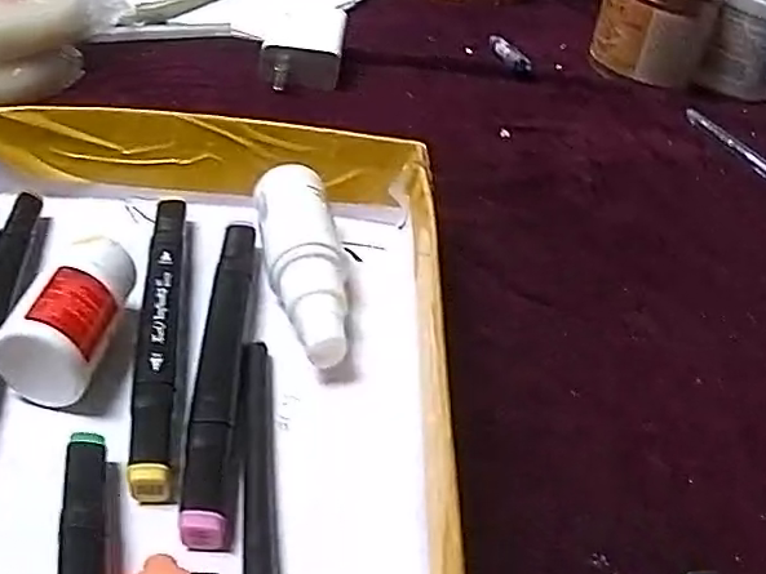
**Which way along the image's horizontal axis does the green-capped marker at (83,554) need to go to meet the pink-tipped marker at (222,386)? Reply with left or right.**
right

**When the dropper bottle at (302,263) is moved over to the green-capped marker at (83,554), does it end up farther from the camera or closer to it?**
closer

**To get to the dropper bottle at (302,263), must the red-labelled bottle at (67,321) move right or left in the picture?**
right

